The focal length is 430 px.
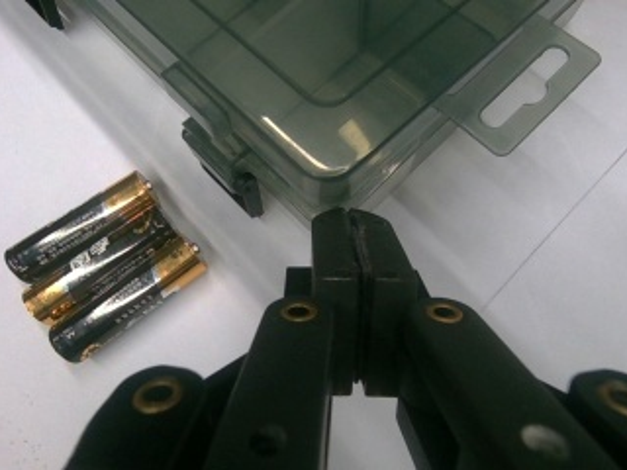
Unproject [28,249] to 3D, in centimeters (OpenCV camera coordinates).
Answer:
(-8.8, 0.5, 13.0)

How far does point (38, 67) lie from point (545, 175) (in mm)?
194

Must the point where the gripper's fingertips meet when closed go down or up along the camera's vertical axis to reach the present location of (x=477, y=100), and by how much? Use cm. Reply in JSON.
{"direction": "up", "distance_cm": 4.1}

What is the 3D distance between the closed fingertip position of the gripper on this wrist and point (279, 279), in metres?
0.031

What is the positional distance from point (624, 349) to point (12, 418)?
18.3 cm

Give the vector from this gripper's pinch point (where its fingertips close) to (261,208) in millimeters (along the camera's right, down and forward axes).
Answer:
(-25, -15, 22)

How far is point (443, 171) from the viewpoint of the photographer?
14.3 centimetres

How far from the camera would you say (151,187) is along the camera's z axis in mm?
149

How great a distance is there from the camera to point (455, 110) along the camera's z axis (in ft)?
0.353

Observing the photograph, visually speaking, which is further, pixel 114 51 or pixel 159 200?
pixel 114 51

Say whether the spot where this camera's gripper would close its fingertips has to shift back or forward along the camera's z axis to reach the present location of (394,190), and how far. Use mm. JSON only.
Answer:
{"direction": "forward", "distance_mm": 30}

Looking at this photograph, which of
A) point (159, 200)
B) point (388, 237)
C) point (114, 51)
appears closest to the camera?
point (388, 237)

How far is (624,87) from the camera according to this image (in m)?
0.149

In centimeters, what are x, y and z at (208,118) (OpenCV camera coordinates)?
(-2.7, -3.0, 11.1)

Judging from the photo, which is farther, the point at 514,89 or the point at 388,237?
the point at 514,89

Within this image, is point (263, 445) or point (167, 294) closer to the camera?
point (263, 445)

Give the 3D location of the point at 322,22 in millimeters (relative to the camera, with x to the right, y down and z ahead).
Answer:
(3, -81, 162)

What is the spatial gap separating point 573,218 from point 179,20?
160 millimetres

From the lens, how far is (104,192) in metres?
0.136

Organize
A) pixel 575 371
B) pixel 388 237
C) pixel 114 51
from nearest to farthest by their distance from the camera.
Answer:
1. pixel 388 237
2. pixel 575 371
3. pixel 114 51

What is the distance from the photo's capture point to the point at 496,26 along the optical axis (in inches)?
4.33

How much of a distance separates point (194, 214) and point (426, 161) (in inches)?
3.16

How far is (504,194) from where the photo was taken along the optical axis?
0.458 feet

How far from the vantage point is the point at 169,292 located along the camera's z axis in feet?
0.417

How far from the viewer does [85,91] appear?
0.163 m

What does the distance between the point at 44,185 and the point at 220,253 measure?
71 mm

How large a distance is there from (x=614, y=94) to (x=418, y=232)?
0.284 feet
